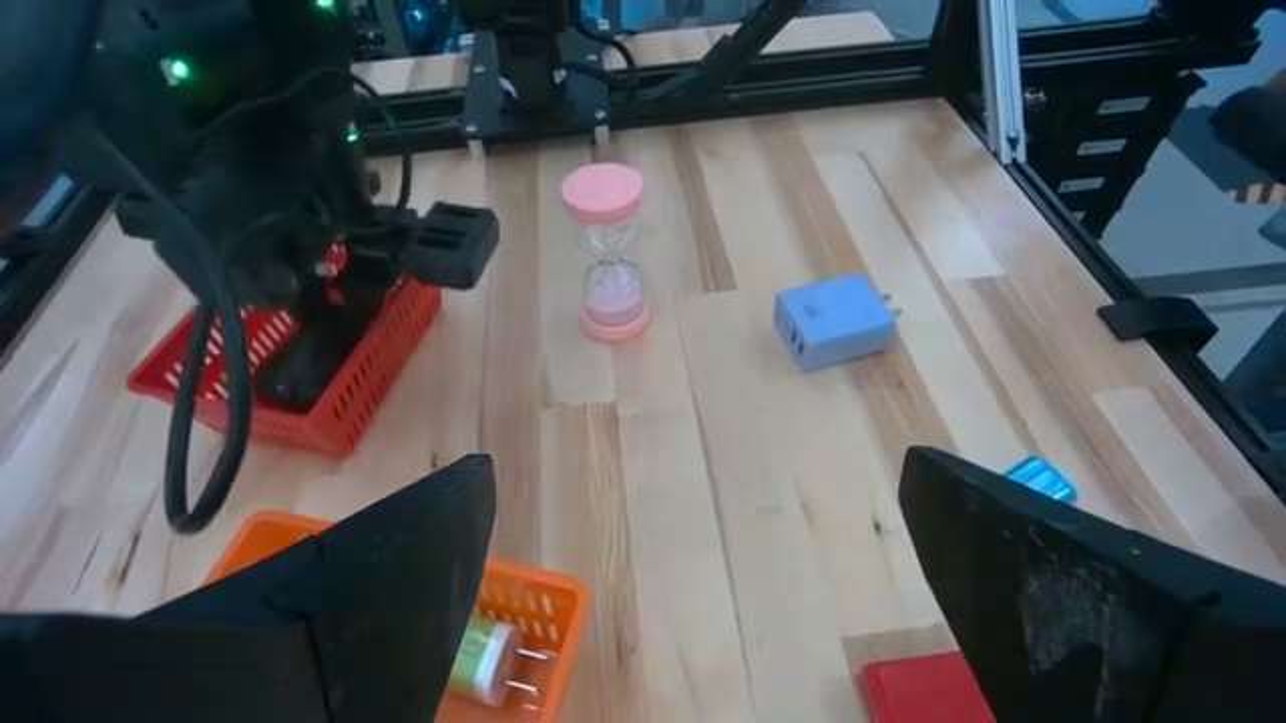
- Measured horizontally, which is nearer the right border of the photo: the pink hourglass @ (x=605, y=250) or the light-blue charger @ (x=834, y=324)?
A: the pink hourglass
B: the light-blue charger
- B
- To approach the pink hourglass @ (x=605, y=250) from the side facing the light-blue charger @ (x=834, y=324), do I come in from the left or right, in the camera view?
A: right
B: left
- A
